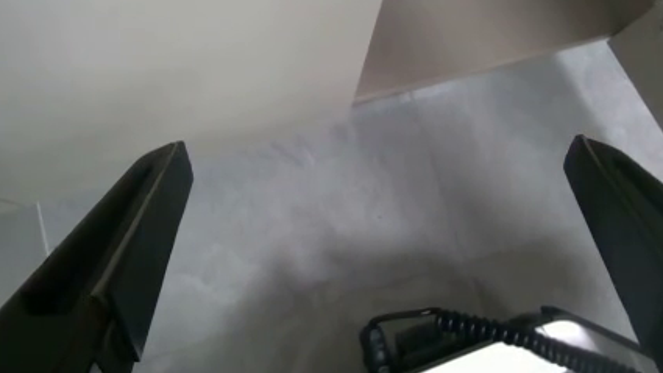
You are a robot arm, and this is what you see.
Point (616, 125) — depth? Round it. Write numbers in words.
eighty centimetres
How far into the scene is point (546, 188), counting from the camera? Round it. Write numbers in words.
seventy-eight centimetres
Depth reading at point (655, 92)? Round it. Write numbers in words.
sixty-six centimetres
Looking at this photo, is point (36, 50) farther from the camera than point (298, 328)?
no
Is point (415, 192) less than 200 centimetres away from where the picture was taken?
yes
